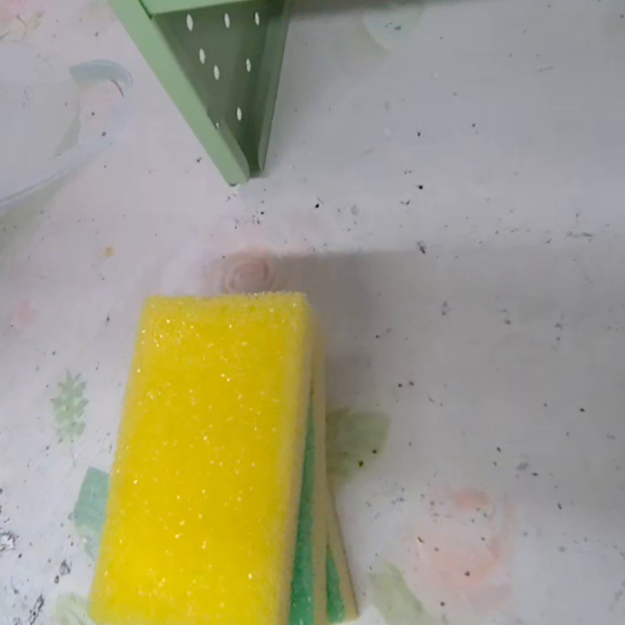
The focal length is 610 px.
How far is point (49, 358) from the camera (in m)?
0.333
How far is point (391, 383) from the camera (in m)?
0.270
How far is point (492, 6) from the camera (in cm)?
31.7
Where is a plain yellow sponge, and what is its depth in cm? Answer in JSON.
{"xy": [194, 576], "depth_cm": 20.3}
